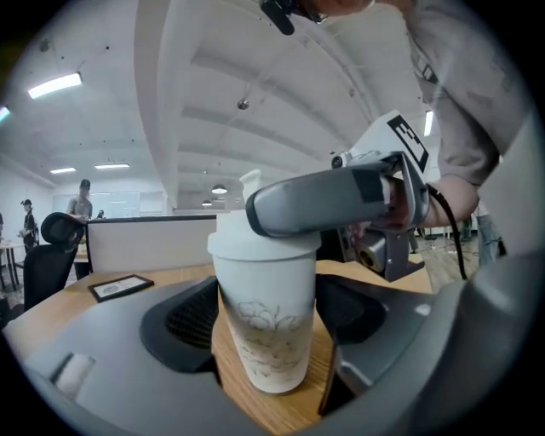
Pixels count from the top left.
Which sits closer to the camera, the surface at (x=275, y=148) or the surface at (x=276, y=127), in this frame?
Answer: the surface at (x=276, y=127)
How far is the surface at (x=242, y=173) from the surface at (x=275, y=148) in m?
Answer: about 2.2 m
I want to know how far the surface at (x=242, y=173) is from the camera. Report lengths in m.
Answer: about 6.1 m
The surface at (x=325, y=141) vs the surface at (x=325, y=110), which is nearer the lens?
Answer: the surface at (x=325, y=110)
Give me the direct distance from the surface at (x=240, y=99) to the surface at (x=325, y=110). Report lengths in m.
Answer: about 2.2 m
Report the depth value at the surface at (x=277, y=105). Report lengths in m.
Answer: about 2.6 m
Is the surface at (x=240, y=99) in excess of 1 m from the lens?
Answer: yes
